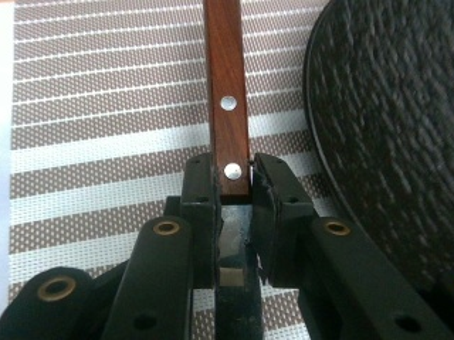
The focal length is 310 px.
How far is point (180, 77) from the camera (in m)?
0.154
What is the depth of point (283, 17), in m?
0.174
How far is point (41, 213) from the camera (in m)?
0.125
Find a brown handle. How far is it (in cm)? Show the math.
Location: (226, 68)
Edge pixels: (208, 102), (245, 100)
Span in pixels = √((245 - 208)² + (102 - 100)²) = 37 px
Physical span ≈ 1.2 cm
Depth = focal length · physical span / span in pixels = 310 · 1.2 / 37 = 10.1 cm
